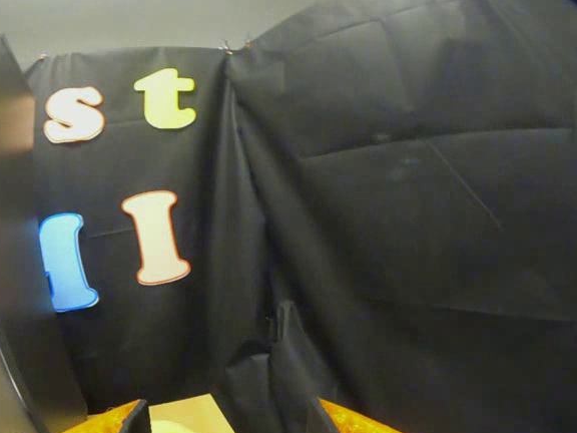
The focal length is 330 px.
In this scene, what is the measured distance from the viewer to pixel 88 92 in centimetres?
82.3

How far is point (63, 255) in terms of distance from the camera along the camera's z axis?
69.8 centimetres

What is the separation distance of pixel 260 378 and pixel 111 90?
46.34 inches

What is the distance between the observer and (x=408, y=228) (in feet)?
2.039

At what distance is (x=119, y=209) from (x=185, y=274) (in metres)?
0.303

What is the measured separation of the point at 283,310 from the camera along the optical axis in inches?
36.78

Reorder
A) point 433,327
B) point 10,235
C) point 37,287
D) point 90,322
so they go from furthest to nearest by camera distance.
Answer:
1. point 90,322
2. point 433,327
3. point 37,287
4. point 10,235

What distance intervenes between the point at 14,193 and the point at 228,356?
2.749 ft

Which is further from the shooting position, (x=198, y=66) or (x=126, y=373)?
(x=198, y=66)

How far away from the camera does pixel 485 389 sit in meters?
0.450

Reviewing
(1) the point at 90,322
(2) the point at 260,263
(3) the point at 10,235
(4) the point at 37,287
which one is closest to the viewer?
(3) the point at 10,235

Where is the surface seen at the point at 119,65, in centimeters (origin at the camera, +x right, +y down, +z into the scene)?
(-53.5, -63.0, 89.5)

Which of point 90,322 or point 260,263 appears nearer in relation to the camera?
point 90,322

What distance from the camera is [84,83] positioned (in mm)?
817

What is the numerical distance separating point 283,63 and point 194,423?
3.857 feet

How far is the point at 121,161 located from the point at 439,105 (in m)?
0.856

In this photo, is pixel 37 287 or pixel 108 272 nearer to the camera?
pixel 37 287

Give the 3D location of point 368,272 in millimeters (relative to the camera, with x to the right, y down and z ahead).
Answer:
(180, 133, 692)

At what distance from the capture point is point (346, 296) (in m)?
0.738

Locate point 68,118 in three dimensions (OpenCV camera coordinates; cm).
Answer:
(-63.7, -37.8, 77.7)

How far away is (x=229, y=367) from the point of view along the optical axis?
93.4cm

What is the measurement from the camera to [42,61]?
722 mm

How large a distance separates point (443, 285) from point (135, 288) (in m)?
0.804
